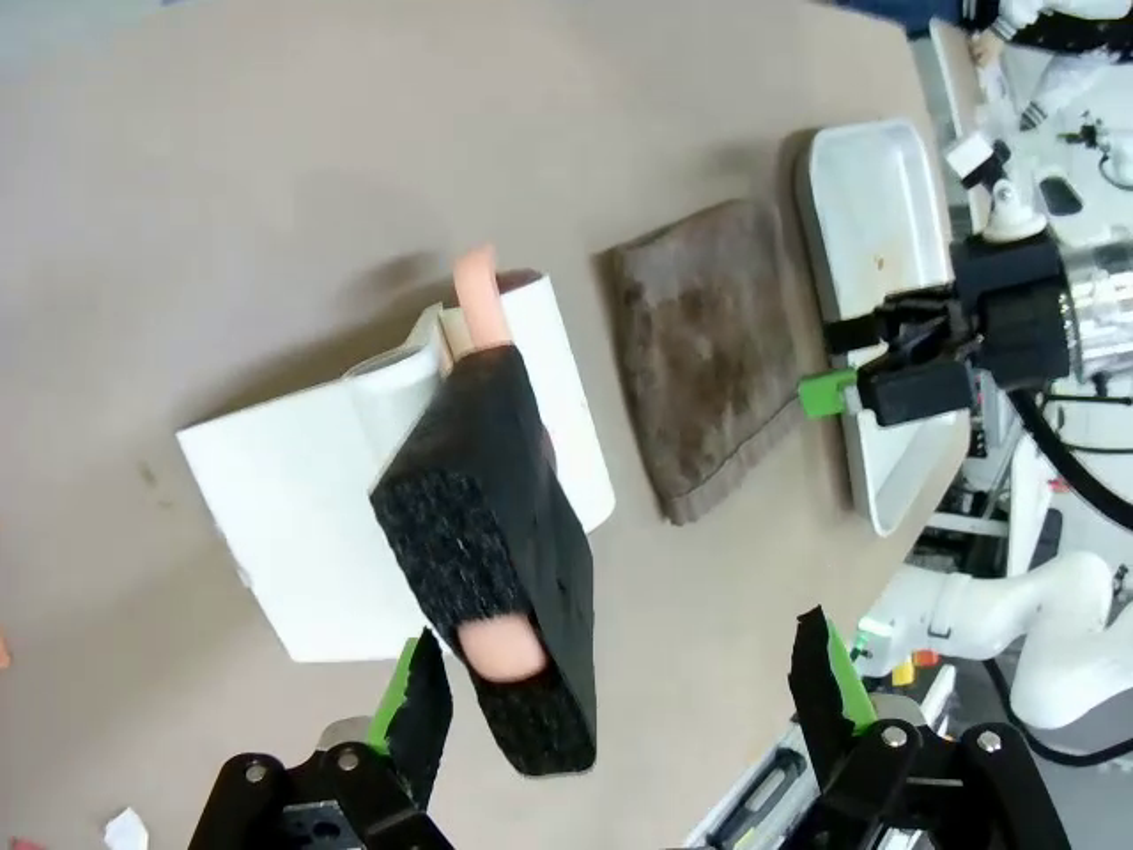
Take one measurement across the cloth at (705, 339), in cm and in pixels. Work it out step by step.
True span ~ 16.9 cm
Endpoints: (687, 218), (728, 493)
Span in pixels = sqrt((728 - 687)**2 + (493 - 218)**2) = 278 px
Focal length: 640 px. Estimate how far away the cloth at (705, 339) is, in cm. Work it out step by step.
Distance = focal length * true span / span in pixels = 640 * 16.9 / 278 = 38.9 cm
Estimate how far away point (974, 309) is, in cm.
29.8
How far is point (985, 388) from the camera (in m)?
1.542
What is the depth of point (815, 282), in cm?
47.0
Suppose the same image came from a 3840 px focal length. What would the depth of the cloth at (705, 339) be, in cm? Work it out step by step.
Distance = focal length * true span / span in pixels = 3840 * 16.9 / 278 = 233.4 cm
